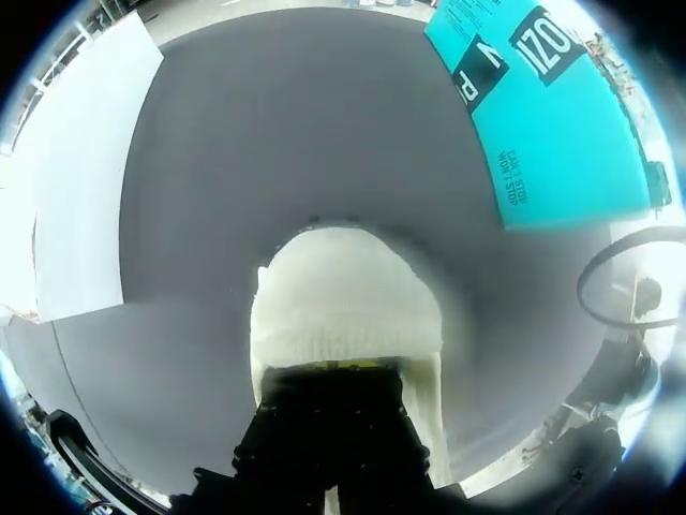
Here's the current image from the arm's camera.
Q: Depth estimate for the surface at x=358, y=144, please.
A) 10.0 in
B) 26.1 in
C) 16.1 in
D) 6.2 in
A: D) 6.2 in
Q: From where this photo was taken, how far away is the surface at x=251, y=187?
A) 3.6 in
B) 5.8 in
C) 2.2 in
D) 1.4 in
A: B) 5.8 in
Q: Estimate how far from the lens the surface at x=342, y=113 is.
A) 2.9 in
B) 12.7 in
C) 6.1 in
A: C) 6.1 in
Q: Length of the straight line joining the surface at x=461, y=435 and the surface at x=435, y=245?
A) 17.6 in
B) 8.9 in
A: B) 8.9 in
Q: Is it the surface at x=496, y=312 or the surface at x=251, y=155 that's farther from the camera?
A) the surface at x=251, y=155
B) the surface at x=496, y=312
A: B) the surface at x=496, y=312
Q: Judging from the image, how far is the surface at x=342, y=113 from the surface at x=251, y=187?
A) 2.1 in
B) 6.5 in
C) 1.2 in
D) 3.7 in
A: D) 3.7 in
